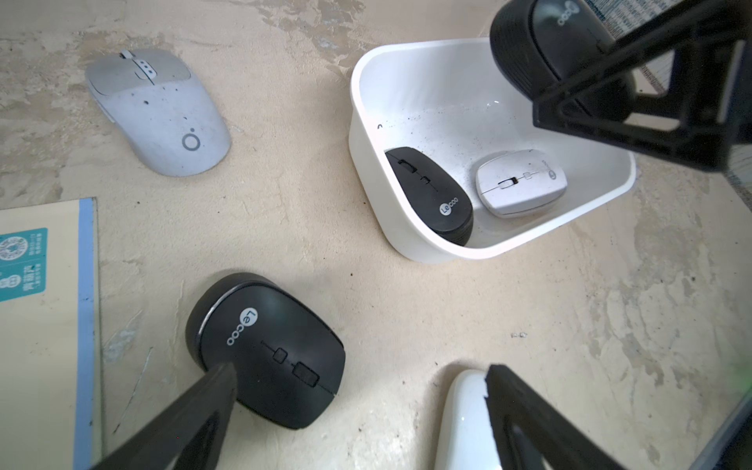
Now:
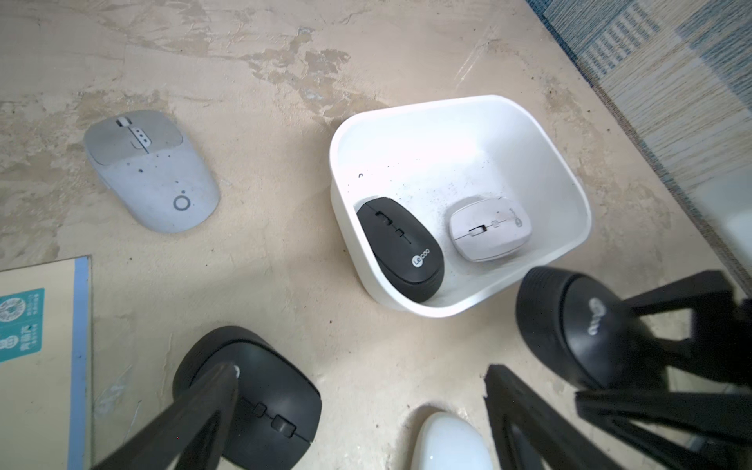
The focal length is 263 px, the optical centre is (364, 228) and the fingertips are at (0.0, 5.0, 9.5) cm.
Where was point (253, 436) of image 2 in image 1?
[273, 383]
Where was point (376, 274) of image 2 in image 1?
[406, 210]
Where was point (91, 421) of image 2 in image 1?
[100, 366]
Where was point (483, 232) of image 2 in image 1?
[514, 184]
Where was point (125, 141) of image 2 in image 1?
[129, 71]
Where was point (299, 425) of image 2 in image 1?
[322, 375]
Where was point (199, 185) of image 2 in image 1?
[209, 124]
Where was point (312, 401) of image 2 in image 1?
[335, 351]
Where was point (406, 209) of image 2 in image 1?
[431, 159]
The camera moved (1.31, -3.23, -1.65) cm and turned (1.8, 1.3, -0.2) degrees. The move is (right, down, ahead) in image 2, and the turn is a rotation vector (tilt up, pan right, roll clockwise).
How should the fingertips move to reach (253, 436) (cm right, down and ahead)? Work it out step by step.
In image 1: (273, 383)
Lens distortion: small, but non-square pixels can throw off triangulation
Depth by eye ~ 15.1 cm
Right of the camera ~ -6.4 cm
Down from the camera ~ 11.2 cm
From the fingertips = (right, down, depth) - fingertips = (-6.4, 11.2, 15.1) - (0.0, 5.0, 9.5) = (-6.4, 6.2, 5.6) cm
Between the fingers? no
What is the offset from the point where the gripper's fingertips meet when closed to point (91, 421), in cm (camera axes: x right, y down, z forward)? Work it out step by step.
In image 1: (100, 366)
Lens distortion: small, but non-square pixels can throw off triangulation
Depth by eye ~ 15.5 cm
Right of the camera ~ -16.1 cm
Down from the camera ~ 10.7 cm
From the fingertips = (right, down, depth) - fingertips = (-16.1, 10.7, 15.5) - (0.0, 5.0, 9.5) = (-16.1, 5.7, 6.0) cm
Between the fingers? no
